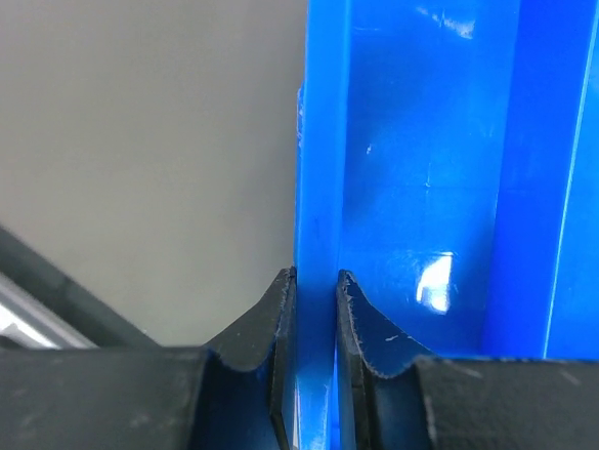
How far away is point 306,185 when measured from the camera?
0.12 metres

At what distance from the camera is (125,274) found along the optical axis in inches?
8.63

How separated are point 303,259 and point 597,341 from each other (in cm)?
17.6

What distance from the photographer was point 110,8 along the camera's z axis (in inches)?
7.75

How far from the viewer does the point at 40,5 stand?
19.9 cm

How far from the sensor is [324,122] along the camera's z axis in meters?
0.12

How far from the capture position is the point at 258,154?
0.20m

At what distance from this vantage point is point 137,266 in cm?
21.8

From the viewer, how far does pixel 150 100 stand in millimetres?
203

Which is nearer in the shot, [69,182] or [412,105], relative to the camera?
[412,105]

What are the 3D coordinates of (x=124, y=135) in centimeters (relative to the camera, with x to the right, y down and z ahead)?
(-8.9, -4.5, 20.7)

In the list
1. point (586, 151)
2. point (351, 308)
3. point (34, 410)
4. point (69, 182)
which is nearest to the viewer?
point (34, 410)

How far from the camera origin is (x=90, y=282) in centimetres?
22.1

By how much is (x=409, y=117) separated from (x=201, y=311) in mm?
147

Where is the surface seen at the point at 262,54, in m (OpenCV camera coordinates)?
(-0.018, -0.083, 0.195)

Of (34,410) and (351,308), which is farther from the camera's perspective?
(351,308)

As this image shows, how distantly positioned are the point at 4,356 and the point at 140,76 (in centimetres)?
19.4

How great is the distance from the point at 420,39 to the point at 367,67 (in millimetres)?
26

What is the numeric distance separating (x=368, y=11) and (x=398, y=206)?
9.0 centimetres

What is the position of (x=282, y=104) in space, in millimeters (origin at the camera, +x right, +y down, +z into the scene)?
(-8, -60, 198)

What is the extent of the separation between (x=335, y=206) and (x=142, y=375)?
92mm

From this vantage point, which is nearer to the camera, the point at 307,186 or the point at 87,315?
the point at 307,186

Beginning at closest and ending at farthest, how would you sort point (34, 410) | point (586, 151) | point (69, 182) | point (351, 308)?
point (34, 410)
point (351, 308)
point (586, 151)
point (69, 182)
